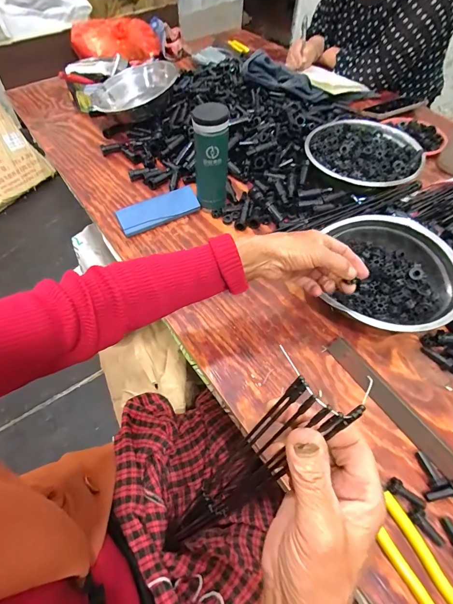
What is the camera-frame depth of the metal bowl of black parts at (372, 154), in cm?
65.9
